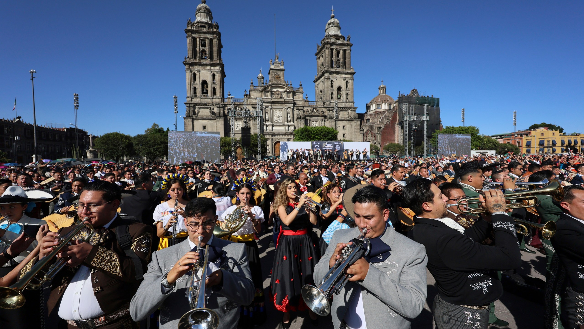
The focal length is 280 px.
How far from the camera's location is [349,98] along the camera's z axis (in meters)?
68.3

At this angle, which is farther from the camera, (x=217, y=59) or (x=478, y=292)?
(x=217, y=59)

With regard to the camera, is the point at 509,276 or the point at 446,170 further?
the point at 446,170

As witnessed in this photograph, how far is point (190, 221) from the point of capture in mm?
2178

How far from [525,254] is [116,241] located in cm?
815

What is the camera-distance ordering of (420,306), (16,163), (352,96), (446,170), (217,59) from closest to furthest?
(420,306) → (446,170) → (16,163) → (217,59) → (352,96)

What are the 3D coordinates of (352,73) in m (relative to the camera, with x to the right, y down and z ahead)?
(14.67, -22.05, 67.62)

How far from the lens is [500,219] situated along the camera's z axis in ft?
7.30

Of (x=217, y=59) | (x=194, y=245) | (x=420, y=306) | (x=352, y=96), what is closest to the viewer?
(x=420, y=306)

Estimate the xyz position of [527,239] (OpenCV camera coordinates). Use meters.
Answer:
(5.10, 1.62, 6.01)

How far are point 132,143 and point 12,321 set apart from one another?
68792mm

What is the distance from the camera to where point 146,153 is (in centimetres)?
5344

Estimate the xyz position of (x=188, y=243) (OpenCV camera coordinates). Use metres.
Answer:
(-0.83, 0.63, 2.23)

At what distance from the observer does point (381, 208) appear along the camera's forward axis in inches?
83.0

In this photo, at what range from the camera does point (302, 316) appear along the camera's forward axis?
13.6ft

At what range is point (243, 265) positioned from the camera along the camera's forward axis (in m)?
2.23

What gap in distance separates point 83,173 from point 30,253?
39.5 feet

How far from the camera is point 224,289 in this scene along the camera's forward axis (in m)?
1.90

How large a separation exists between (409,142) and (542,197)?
66421 millimetres

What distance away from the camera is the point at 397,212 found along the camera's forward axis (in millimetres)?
5375

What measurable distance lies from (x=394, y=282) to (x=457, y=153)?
31.2 metres

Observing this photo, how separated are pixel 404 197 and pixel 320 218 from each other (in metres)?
2.94

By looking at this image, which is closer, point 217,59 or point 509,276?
point 509,276
